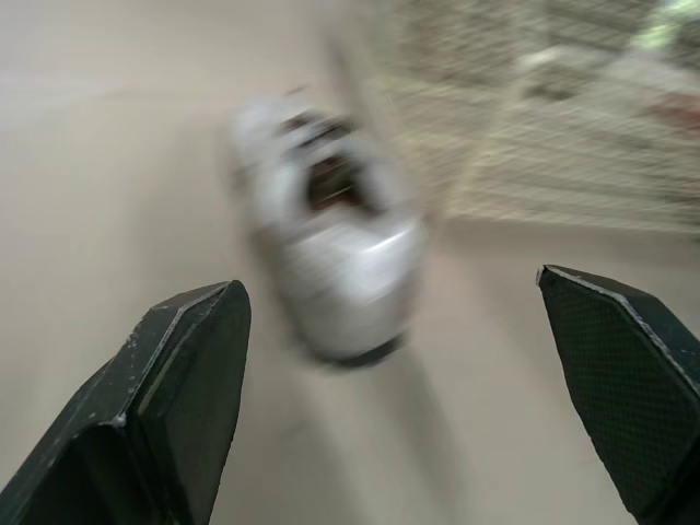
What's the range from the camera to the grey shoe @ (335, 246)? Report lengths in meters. Estimated at 0.148 m.
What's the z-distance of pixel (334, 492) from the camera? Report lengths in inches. Roughly 4.8 in from the viewpoint.
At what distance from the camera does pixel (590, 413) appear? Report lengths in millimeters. 81 mm from the camera.
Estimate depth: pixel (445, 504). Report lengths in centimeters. Pixel (445, 504) sits about 12.9 cm away.
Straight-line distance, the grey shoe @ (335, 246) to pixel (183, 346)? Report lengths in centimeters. About 8.6 cm.
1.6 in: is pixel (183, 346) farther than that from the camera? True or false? true
